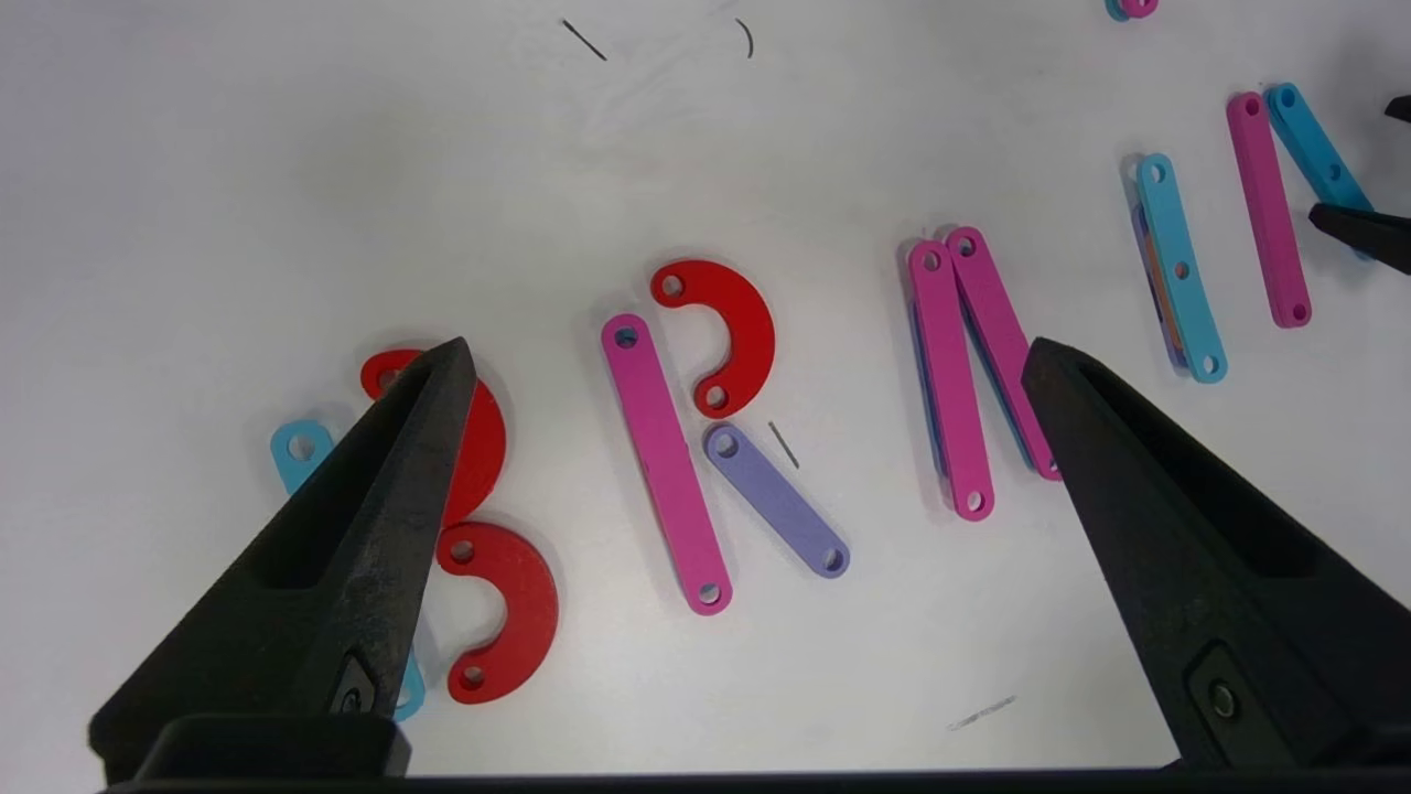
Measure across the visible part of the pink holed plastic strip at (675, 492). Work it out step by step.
Real size ≈ 13.1 cm
Opposite edges: (617, 315), (715, 613)
Size in pixels = sqrt((715 - 617)^2 + (613 - 315)^2) = 314 px
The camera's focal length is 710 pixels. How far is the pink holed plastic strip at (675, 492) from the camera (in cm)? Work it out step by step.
Depth = focal length * real size / size in pixels = 710 * 13.1 / 314 = 29.6 cm
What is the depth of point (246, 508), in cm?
26.6
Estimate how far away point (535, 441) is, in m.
0.291
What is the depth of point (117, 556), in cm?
25.6
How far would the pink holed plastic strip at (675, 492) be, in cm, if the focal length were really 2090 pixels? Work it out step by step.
Depth = focal length * real size / size in pixels = 2090 * 13.1 / 314 = 87.2 cm
